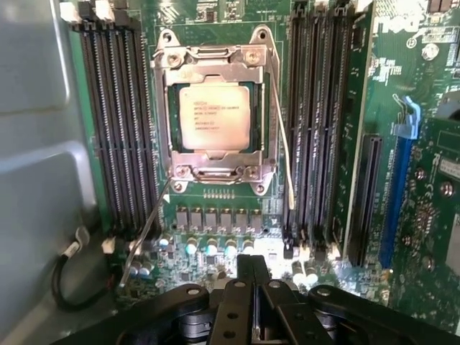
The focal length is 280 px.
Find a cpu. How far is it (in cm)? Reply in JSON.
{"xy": [214, 115], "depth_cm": 17.3}
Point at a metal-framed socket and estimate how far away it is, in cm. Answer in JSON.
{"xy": [215, 59], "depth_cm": 16.5}
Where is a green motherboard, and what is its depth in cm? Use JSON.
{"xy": [402, 86], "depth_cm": 16.5}
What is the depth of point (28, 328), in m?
0.15
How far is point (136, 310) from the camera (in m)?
0.09
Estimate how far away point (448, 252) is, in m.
0.13
